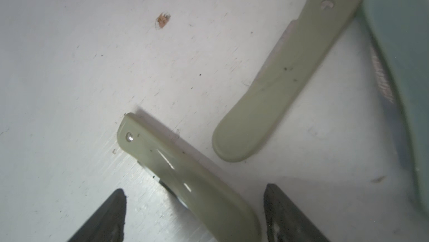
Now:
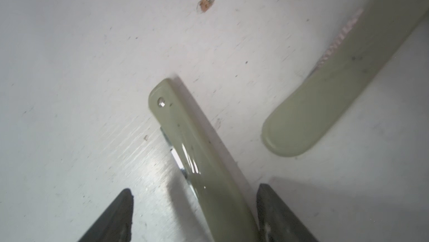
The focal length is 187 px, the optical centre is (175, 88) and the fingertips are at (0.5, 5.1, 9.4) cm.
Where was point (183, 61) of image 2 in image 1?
[145, 76]
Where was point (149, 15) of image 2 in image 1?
[112, 32]
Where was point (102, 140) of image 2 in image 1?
[75, 156]
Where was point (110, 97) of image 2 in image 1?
[81, 114]
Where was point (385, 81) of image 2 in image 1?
[317, 86]
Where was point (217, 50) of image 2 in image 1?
[174, 64]
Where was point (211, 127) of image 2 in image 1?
[177, 136]
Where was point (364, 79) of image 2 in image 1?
[295, 87]
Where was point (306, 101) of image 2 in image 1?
[248, 109]
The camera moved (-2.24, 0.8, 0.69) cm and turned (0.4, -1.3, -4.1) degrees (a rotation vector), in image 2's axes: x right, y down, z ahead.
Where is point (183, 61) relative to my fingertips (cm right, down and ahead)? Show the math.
Same point in image 1: (145, 76)
Lens distortion: small
With the camera's turn undone = (145, 76) rotated by (-0.4, 1.3, 4.1) degrees = (150, 75)
Parallax in x = 150 - 183 = -33 px
Pixels from centre = 150 - 175 = -25 px
Depth = (focal length * move right - pixels from centre * move ahead) / parallax = (187 * (-2.24) - (-25) * 0.69) / (-33) = (-418.88 - (-17.25)) / (-33) = -401.63 / (-33) = 12.2 cm
Right of the camera = (x - centre x) * depth / focal length = (183 - 175) * 12.2 / 187 = 0.5 cm
Down from the camera = (y - centre y) * depth / focal length = (61 - 88) * 12.2 / 187 = -1.8 cm
From the fingertips = (right, down, depth) - fingertips = (0.5, -1.8, 12.2) - (0.5, 5.1, 9.4) = (0.0, -6.9, 2.8) cm
Between the fingers? no
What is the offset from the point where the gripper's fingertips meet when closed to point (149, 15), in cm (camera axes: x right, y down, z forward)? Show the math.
Same point in image 1: (112, 32)
Lens distortion: small
With the camera's turn undone = (112, 32) rotated by (-0.4, 1.3, 4.1) degrees = (121, 30)
Parallax in x = 121 - 149 = -28 px
Pixels from centre = 121 - 175 = -54 px
Depth = (focal length * move right - pixels from centre * move ahead) / parallax = (187 * (-2.24) - (-54) * 0.69) / (-28) = (-418.88 - (-37.26)) / (-28) = -381.62 / (-28) = 13.6 cm
Right of the camera ~ -1.9 cm
Down from the camera ~ -5.0 cm
From the fingertips = (right, down, depth) - fingertips = (-1.9, -5.0, 13.6) - (0.5, 5.1, 9.4) = (-2.4, -10.1, 4.2) cm
Between the fingers? no
